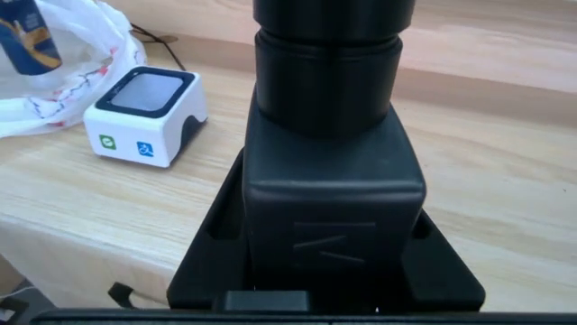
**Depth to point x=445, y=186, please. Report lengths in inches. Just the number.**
13.1

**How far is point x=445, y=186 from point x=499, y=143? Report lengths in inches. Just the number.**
5.3

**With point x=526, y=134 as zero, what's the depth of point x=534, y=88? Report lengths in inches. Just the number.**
3.8

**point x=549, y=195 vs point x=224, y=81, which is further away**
point x=224, y=81

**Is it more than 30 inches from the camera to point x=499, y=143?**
no

